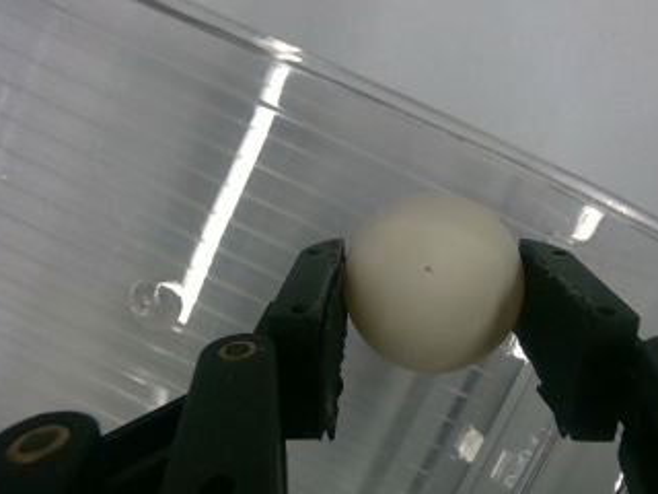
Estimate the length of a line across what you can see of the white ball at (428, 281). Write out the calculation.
True span: about 3.6 cm
Endpoints: (346, 281), (523, 281)
Span in pixels = 523 - 346 = 177 px
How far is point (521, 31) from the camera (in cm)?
13.7
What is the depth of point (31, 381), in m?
0.158
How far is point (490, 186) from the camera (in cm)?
14.3
